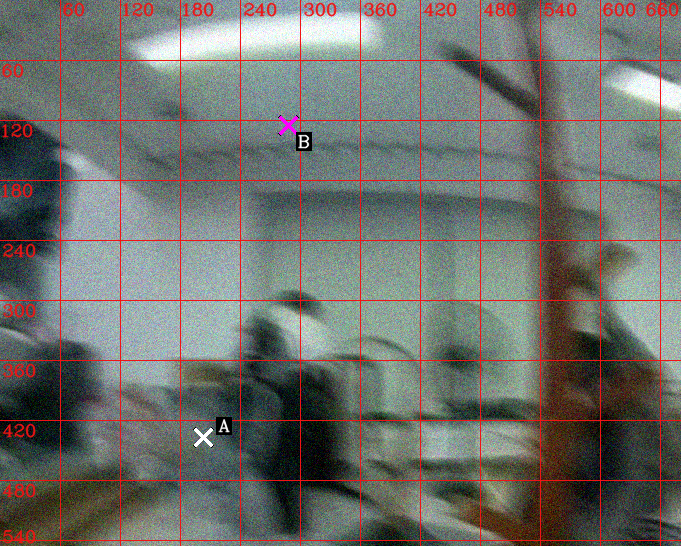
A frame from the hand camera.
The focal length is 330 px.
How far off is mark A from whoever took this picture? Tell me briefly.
2.67 m from the camera.
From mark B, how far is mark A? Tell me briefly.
Roughly 3.02 m.
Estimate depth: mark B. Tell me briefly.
Somewhere near 3.40 m.
